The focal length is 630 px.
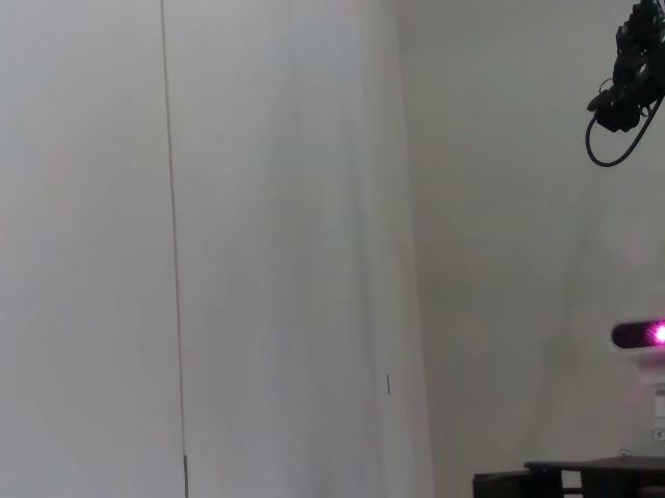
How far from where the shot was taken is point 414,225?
1.713 m

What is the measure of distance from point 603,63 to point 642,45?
0.627m

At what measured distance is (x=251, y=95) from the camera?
845mm

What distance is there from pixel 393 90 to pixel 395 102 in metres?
0.029

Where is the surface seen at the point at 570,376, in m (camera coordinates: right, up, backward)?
(0.593, -0.301, -1.543)

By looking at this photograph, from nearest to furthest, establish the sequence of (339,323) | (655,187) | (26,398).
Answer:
(26,398)
(339,323)
(655,187)

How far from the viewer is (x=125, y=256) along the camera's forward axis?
57.8 centimetres

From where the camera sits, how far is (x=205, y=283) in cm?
69.9

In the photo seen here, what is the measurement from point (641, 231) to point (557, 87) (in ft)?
1.354

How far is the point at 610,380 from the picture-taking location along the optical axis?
59.52 inches

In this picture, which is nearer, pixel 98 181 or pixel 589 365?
pixel 98 181

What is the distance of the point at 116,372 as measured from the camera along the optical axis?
555 mm

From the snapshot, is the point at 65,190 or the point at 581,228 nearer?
the point at 65,190

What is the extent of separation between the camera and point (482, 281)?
163.7cm

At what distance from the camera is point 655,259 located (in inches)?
58.98

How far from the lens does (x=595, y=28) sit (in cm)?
158.2

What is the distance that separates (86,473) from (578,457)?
1323mm

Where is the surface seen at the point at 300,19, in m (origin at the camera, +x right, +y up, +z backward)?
(-0.041, 0.381, -1.039)

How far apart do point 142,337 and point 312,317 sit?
41.1cm

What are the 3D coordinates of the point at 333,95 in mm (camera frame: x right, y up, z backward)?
(13, 287, -1160)

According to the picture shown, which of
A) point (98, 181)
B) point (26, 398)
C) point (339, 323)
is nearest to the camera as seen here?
point (26, 398)

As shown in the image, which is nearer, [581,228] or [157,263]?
[157,263]

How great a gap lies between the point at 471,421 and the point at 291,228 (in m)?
0.939
